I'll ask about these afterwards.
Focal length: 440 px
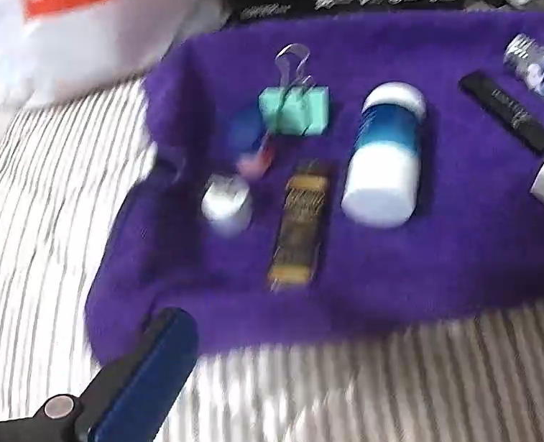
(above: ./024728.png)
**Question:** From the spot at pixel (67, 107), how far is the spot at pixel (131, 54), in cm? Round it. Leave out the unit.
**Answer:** 8

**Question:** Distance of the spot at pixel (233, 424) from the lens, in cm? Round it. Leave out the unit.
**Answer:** 20

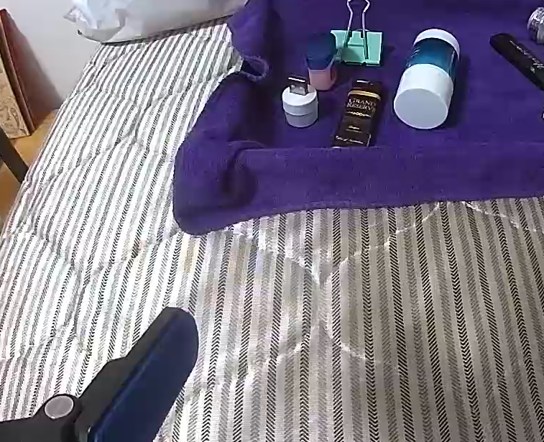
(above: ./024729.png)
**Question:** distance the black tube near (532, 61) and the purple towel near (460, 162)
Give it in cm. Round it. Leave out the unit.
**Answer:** 15

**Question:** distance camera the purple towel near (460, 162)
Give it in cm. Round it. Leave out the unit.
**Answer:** 22

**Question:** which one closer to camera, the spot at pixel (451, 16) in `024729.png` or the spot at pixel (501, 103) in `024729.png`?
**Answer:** spot at pixel (501, 103) in `024729.png`

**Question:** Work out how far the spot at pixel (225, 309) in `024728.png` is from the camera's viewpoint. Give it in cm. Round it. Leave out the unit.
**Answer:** 19

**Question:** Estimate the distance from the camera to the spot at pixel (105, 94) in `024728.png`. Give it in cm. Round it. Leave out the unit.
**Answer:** 35

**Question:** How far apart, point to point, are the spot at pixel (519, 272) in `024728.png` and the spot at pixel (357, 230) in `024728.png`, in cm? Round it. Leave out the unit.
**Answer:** 9

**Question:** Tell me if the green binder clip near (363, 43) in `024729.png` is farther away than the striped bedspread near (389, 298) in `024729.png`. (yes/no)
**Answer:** yes

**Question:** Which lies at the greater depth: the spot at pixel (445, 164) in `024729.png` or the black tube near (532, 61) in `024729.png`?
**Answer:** black tube near (532, 61) in `024729.png`

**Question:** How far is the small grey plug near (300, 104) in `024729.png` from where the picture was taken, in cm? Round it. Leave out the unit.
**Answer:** 28

